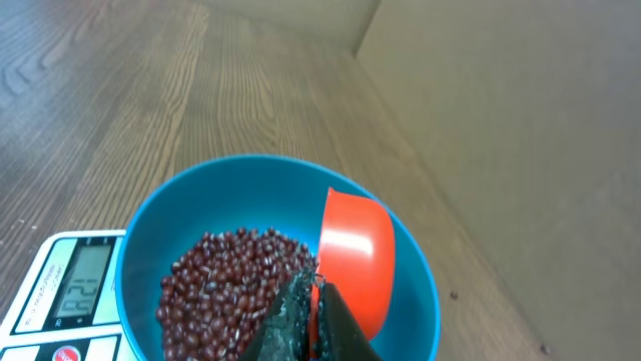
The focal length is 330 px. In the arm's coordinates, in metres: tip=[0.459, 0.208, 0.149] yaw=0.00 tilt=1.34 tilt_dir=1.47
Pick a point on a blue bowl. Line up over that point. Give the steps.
Blue bowl: pixel (250, 191)
Where the gripper would land: below the picture
Offset right in the picture ~ -0.020 m
Offset up in the picture ~ 0.127 m
Picture right, in the arm's axes = (cos(yaw), sin(yaw)) = (cos(0.00), sin(0.00)) = (1.000, 0.000)
Picture up, in the arm's axes = (-sin(yaw), cos(yaw)) = (0.000, 1.000)
Move = offset right * picture right + offset up * picture up = -0.020 * (1.000, 0.000) + 0.127 * (0.000, 1.000) = (-0.020, 0.127) m
Target = tip + move = (0.459, 0.208) + (-0.020, 0.127) = (0.439, 0.335) m
Distance to move = sqrt((-0.020)**2 + 0.127**2) = 0.129 m
Lined up before moving (within 0.02 m)? 0.129 >= 0.02, so no
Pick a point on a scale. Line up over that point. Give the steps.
Scale: pixel (61, 326)
Where the gripper would land: below the picture
Offset right in the picture ~ -0.101 m
Offset up in the picture ~ 0.039 m
Picture right, in the arm's axes = (cos(yaw), sin(yaw)) = (cos(0.00), sin(0.00)) = (1.000, 0.000)
Picture up, in the arm's axes = (-sin(yaw), cos(yaw)) = (0.000, 1.000)
Move = offset right * picture right + offset up * picture up = -0.101 * (1.000, 0.000) + 0.039 * (0.000, 1.000) = (-0.101, 0.039) m
Target = tip + move = (0.459, 0.208) + (-0.101, 0.039) = (0.358, 0.247) m
Distance to move = sqrt((-0.101)**2 + 0.039**2) = 0.108 m
Lined up before moving (within 0.02 m)? 0.108 >= 0.02, so no
